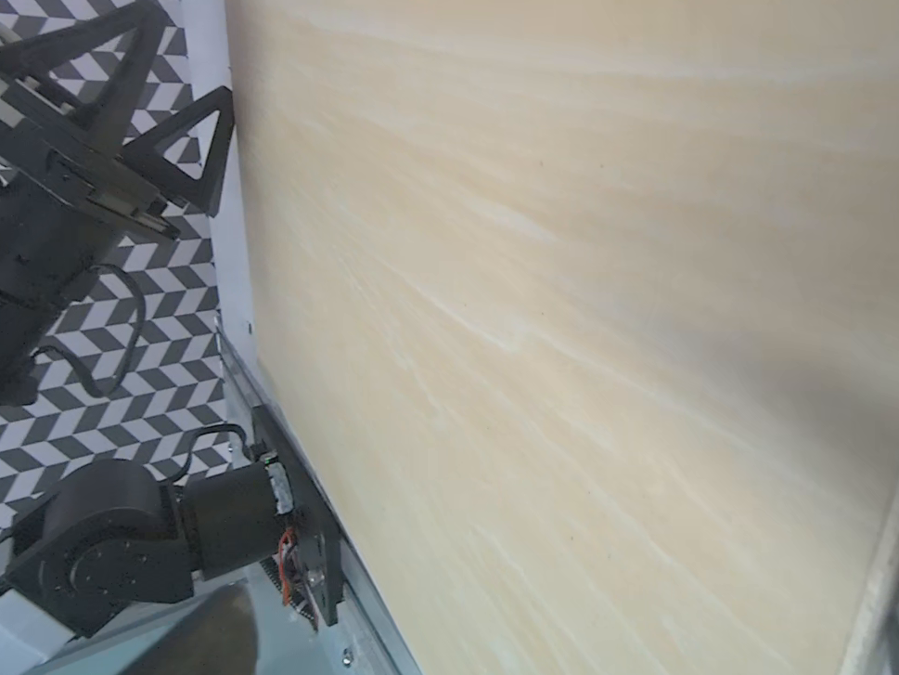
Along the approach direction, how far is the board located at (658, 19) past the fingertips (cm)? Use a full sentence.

Only counting the approach direction, the board located at (658, 19) is forward of the fingertip plane by 6 cm.

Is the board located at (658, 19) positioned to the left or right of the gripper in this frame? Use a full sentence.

In the photo, the board located at (658, 19) is found to the right of the gripper.

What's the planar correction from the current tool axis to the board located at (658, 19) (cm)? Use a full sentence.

The alignment correction needed for the board located at (658, 19) in the gripper's own frame is 2 cm to the right and 7 cm up.

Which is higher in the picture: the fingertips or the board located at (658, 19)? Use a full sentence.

In the picture, the board located at (658, 19) appears higher than the fingertips.

